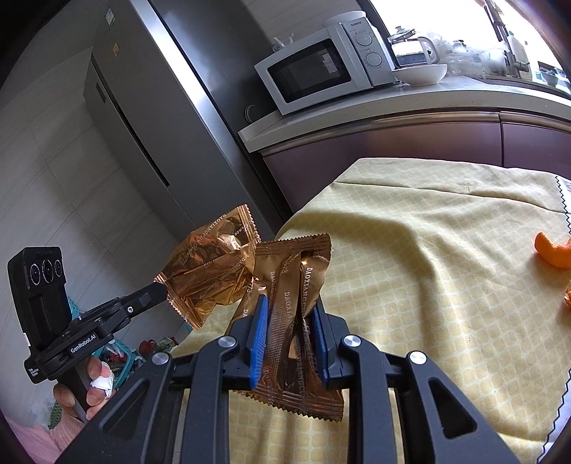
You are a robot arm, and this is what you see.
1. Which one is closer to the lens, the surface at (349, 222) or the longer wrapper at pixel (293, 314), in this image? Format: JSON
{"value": "longer wrapper at pixel (293, 314)"}
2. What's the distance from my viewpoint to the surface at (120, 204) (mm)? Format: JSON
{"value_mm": 1072}
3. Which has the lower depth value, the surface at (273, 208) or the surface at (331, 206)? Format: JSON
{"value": "surface at (331, 206)"}
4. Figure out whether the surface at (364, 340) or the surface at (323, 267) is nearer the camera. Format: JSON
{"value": "surface at (364, 340)"}
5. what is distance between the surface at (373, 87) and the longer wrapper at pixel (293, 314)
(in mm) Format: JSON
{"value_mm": 763}
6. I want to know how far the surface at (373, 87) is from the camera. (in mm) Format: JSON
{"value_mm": 541}
